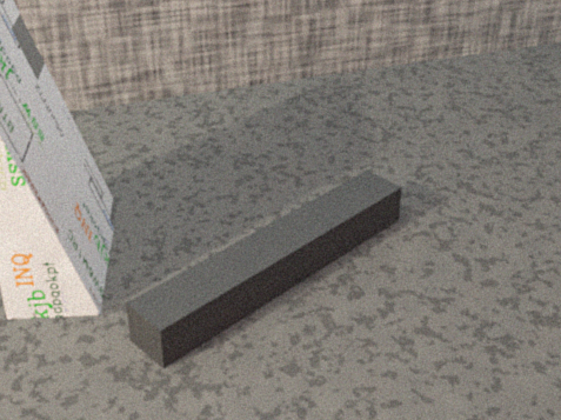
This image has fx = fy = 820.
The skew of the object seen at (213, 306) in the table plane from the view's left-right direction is 45 degrees.
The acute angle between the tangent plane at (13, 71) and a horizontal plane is 72 degrees.
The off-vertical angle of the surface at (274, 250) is 90 degrees.
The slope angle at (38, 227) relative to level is 90 degrees.
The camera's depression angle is 34 degrees.
